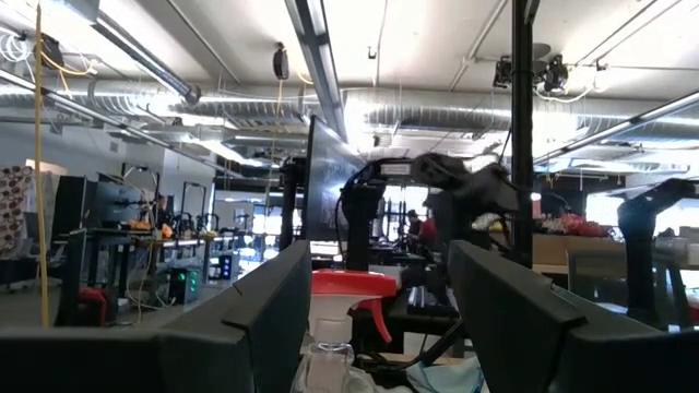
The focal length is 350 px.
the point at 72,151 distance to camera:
5.23 metres
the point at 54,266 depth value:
4.30 metres
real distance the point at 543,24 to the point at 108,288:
4.90 metres
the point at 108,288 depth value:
3.63 metres
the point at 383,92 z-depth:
4.31 metres
